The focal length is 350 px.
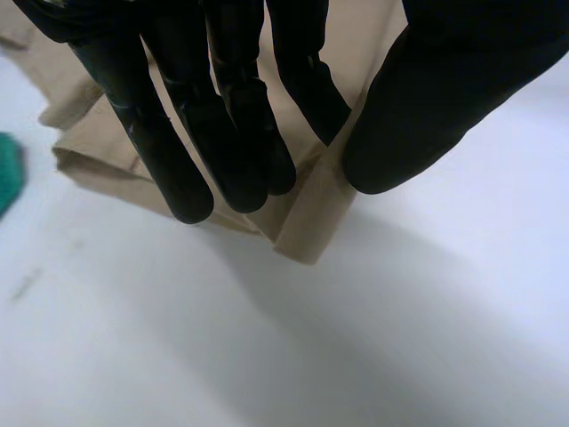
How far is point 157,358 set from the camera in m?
0.209

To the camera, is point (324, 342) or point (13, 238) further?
point (13, 238)

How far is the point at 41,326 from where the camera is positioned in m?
0.232

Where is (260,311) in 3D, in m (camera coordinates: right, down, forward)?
(-0.014, 0.056, 0.206)

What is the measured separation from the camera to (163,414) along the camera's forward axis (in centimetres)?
19.7

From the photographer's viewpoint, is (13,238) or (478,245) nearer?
(478,245)

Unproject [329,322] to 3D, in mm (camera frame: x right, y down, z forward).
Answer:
(25, 60, 197)

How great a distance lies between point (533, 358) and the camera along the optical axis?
0.576 ft

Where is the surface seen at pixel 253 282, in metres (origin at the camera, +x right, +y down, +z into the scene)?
(-0.019, 0.040, 0.213)

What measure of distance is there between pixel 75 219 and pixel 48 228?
0.92 inches

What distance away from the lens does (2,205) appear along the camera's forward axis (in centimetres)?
27.3

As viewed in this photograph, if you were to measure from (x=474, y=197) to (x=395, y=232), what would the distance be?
5.2 centimetres

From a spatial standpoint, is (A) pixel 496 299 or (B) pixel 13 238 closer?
(A) pixel 496 299

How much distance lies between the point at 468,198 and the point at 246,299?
0.479 ft

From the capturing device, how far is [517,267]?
191 millimetres

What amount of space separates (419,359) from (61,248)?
249 mm

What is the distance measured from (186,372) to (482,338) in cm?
16.5

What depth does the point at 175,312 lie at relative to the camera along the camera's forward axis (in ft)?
0.711

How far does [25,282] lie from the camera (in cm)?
24.8

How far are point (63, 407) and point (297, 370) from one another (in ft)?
0.476

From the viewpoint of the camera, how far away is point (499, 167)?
0.212 m
